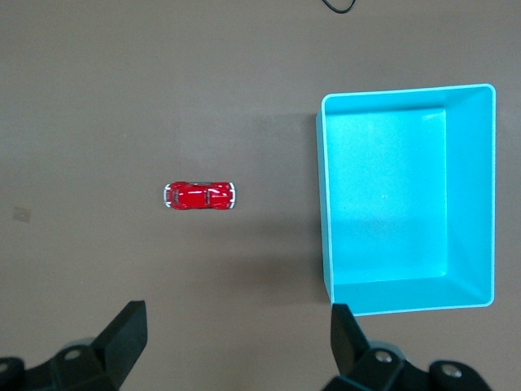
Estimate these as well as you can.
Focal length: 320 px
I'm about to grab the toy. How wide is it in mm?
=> 43 mm.
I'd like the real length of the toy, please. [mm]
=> 124 mm.
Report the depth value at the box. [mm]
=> 485 mm.
